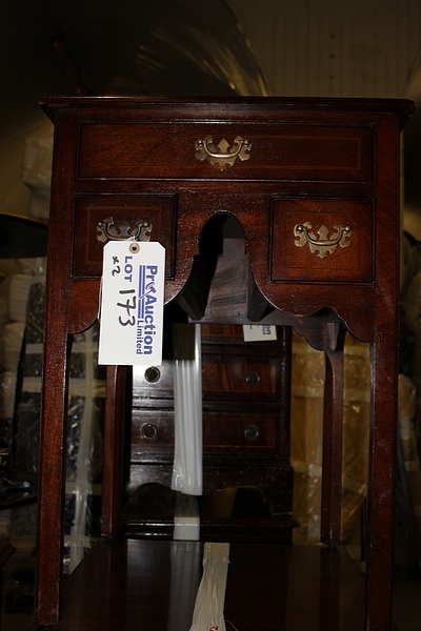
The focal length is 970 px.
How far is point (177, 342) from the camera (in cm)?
167.0
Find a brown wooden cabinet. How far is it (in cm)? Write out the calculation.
Location: (224, 431)
Opposite edges: (205, 538), (237, 326)
Apparent size = sqrt((237 - 205)**2 + (538 - 326)**2) = 214 px
Physical size ~ 37.3 cm
Depth = focal length * physical size / apparent size = 970 * 37.3 / 214 = 169.1 cm
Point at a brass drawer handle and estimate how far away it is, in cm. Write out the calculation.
Location: (322, 239)
Opposite edges: (294, 233), (349, 239)
Apparent size = sqrt((349 - 294)**2 + (239 - 233)**2) = 55 px
Physical size ~ 6.6 cm
Depth = focal length * physical size / apparent size = 970 * 6.6 / 55 = 116.4 cm
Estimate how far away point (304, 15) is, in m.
2.176
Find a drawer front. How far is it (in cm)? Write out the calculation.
Location: (221, 144)
Opposite edges: (80, 150), (373, 153)
Apparent size = sqrt((373 - 80)**2 + (153 - 150)**2) = 293 px
Physical size ~ 35.1 cm
Depth = focal length * physical size / apparent size = 970 * 35.1 / 293 = 116.2 cm
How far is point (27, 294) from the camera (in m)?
2.356
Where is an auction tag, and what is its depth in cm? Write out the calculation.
Location: (132, 303)
Opposite edges: (129, 365), (135, 241)
Apparent size = sqrt((135 - 129)**2 + (365 - 241)**2) = 124 px
Physical size ~ 14.5 cm
Depth = focal length * physical size / apparent size = 970 * 14.5 / 124 = 113.4 cm
